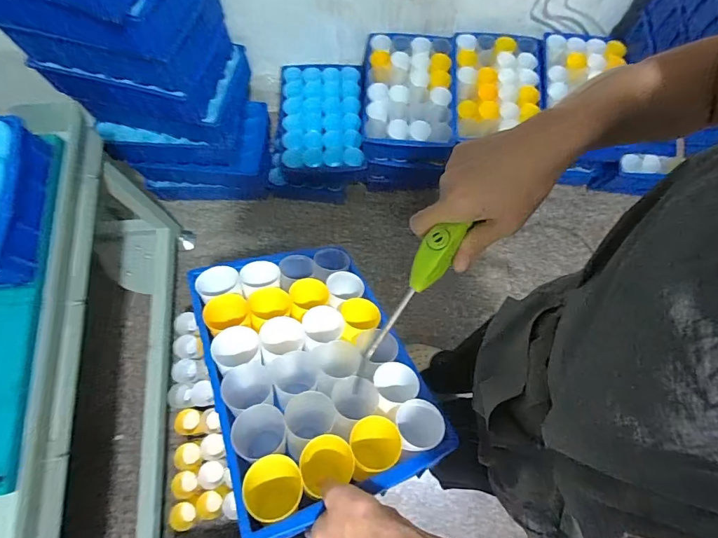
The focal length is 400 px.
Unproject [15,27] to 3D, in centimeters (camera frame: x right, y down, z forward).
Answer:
(-71.6, -50.7, 86.9)

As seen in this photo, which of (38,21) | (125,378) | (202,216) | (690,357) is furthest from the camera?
(202,216)

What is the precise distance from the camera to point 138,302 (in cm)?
134.1

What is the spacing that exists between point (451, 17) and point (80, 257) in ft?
3.942

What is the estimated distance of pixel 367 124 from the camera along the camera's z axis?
1.164 m

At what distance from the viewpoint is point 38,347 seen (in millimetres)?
726

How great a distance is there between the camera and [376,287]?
1.343m

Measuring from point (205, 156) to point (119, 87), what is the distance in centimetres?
26.6

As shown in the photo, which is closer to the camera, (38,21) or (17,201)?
(17,201)

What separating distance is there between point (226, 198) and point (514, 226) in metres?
1.290

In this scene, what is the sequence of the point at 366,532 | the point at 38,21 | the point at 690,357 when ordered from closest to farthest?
the point at 690,357
the point at 366,532
the point at 38,21

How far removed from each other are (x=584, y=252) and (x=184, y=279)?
138.8cm

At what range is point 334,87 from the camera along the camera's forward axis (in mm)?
1317

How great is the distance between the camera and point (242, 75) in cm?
115.5

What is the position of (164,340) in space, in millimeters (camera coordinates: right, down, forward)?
(-566, 208, 1186)

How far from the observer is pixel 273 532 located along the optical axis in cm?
40.8

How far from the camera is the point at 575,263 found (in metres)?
1.350

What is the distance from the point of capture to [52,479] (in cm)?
69.9

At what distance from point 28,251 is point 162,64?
0.463m

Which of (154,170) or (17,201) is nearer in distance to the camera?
(17,201)

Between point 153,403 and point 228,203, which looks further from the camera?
point 228,203

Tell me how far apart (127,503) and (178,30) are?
1240mm

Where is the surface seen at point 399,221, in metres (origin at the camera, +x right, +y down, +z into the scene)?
(0.148, -0.170, 1.406)
